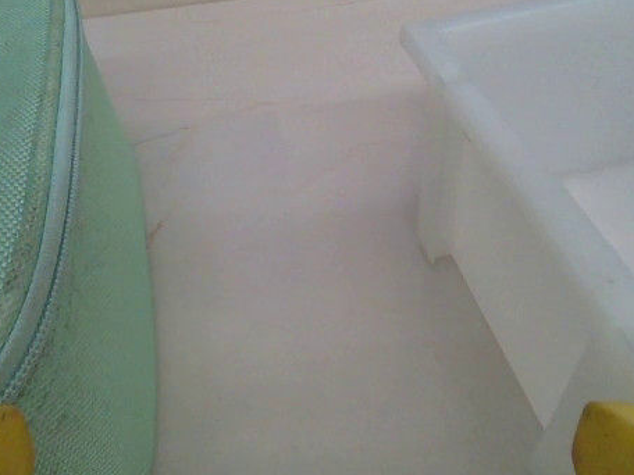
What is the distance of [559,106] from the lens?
20.6 centimetres

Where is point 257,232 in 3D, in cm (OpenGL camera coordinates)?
(-2.5, 0.2, -22.9)

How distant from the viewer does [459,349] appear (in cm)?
18.5

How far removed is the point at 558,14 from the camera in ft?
0.593

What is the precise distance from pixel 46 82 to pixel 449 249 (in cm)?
14.7

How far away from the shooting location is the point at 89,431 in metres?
0.129

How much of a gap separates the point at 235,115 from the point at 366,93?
7.0 centimetres

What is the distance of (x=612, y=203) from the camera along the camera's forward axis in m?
0.220

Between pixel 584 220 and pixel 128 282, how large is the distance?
0.134m

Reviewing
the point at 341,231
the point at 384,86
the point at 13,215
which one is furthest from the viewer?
the point at 384,86

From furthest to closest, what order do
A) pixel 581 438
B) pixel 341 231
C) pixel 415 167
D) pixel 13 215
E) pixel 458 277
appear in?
pixel 415 167, pixel 341 231, pixel 458 277, pixel 13 215, pixel 581 438

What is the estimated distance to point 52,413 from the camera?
115 millimetres

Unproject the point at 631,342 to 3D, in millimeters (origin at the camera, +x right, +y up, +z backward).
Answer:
(55, -18, -98)

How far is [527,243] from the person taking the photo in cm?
13.6

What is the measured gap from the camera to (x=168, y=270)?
219 mm

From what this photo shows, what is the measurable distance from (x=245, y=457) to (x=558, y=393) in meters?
0.091

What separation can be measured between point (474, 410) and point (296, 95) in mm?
190

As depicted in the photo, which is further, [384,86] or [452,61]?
[384,86]

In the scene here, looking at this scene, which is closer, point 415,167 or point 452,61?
point 452,61

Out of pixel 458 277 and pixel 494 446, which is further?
pixel 458 277

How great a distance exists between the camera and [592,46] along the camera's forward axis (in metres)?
0.191

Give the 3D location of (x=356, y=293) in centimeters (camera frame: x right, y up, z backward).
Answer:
(1.4, -2.1, -20.4)

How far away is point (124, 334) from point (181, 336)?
39mm
